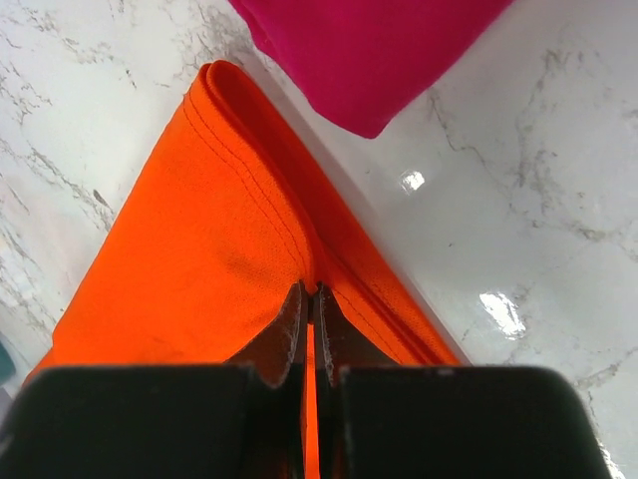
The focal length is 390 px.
Please report the distance between the lens and the point at (211,241). Give it in cm.
18.5 centimeters
Please report the distance between the lens and the point at (130,193). Give it in cm.
22.5 centimeters
Please report the distance between the lens and the point at (419,339). Give it in cm.
15.1 centimeters
